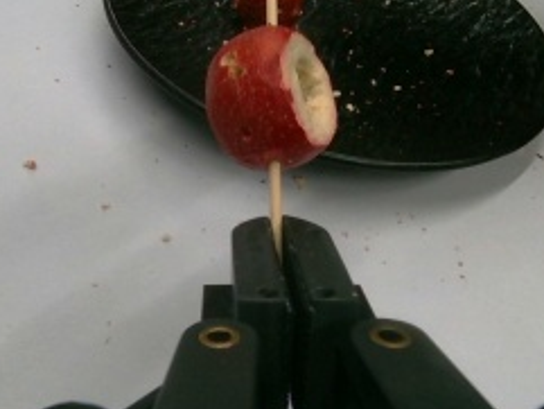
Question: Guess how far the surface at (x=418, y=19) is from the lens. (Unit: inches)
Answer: 10.5 inches.

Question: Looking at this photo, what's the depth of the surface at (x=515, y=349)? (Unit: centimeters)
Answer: 16.1 centimeters.

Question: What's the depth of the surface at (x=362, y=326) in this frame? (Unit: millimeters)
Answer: 69 millimeters.

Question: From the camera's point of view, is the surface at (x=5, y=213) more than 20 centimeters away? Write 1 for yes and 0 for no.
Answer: 0

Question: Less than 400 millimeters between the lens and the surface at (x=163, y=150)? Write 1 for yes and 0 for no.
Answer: 1

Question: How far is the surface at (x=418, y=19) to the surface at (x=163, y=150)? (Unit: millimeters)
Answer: 160 millimeters.

